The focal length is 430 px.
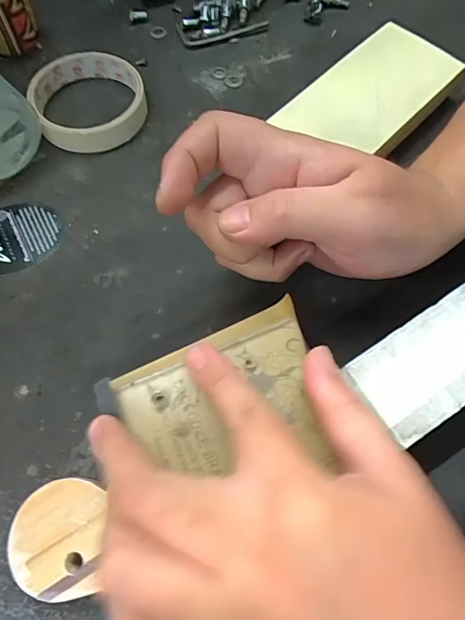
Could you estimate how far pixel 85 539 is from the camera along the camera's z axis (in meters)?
0.20

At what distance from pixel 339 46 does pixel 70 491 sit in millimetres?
403

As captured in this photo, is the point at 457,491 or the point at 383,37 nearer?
the point at 457,491

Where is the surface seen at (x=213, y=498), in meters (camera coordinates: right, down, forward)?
(-0.007, 0.070, 0.160)

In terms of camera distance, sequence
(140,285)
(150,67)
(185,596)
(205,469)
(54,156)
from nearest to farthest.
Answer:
(185,596) → (205,469) → (140,285) → (54,156) → (150,67)

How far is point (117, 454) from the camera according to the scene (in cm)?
17.9

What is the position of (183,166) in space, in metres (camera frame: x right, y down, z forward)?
(-0.022, -0.065, 0.195)

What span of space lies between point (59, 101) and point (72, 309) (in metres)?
0.18

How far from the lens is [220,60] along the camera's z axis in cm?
36.8

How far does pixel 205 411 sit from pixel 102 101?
0.26 meters

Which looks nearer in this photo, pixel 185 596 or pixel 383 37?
pixel 185 596

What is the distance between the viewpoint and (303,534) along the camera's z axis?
0.471 feet

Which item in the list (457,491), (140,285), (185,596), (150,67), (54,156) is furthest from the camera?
(150,67)

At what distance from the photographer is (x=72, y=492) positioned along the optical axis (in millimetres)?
209

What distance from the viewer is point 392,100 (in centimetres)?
30.8

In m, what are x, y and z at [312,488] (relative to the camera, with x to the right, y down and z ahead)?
(0.028, 0.063, 0.151)

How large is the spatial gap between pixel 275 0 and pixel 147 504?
43.7 cm

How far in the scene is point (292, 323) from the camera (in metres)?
0.23

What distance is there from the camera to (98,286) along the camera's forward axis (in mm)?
278

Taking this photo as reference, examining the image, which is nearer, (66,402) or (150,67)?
(66,402)

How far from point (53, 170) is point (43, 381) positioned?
16.0cm

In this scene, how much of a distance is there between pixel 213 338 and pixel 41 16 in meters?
0.35

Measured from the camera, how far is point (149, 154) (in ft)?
1.04
